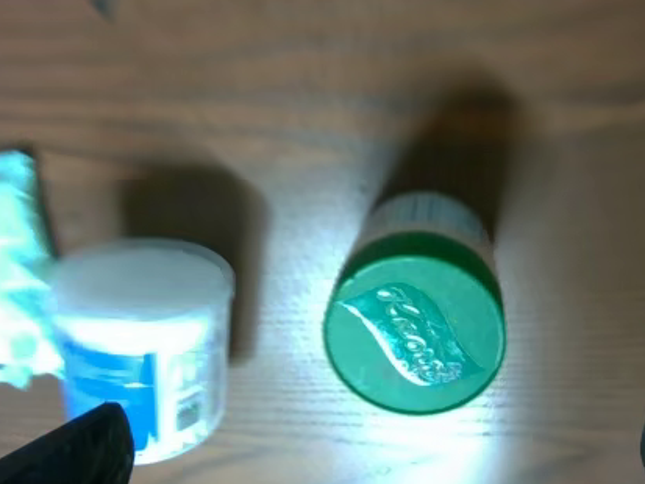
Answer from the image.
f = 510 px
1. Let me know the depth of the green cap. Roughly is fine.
0.17m
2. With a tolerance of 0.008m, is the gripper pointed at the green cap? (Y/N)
N
